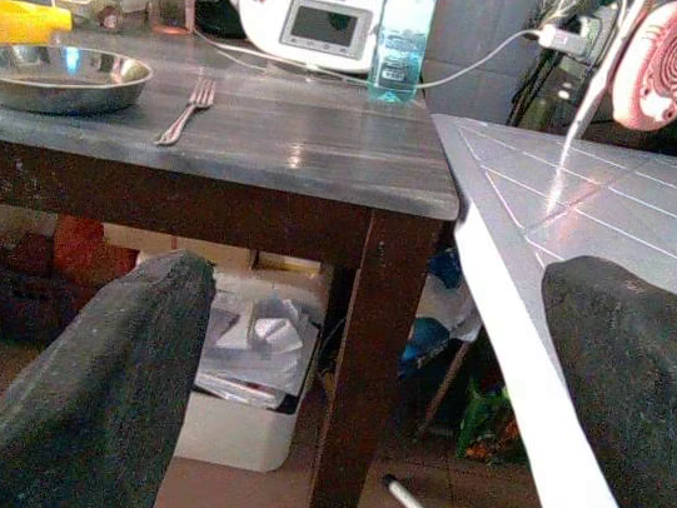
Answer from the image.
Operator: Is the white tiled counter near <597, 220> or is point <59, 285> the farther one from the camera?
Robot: point <59, 285>
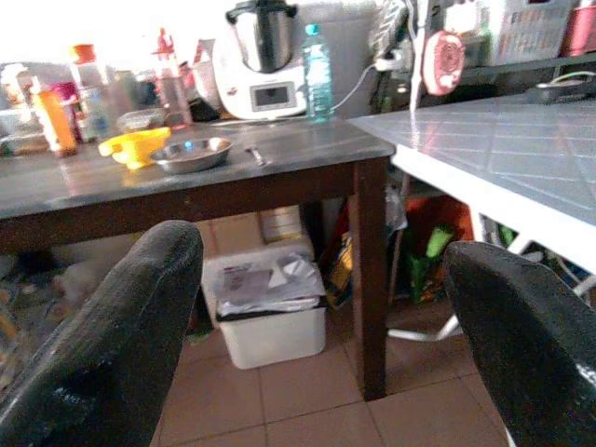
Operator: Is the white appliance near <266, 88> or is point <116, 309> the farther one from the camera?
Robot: white appliance near <266, 88>
